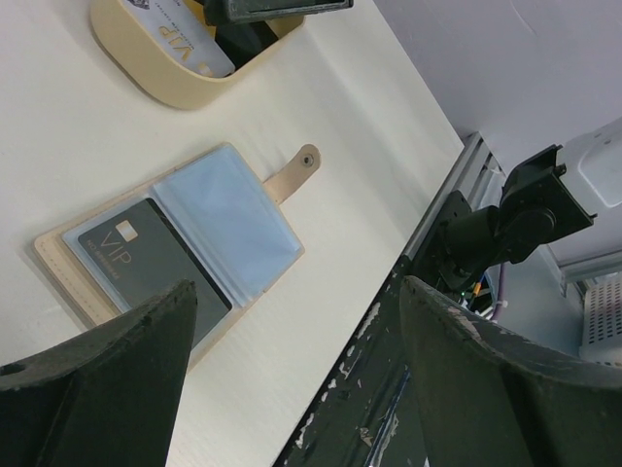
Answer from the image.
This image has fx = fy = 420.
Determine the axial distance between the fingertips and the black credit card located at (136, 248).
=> approx. 6.4 cm
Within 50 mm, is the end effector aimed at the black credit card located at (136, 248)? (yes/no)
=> no
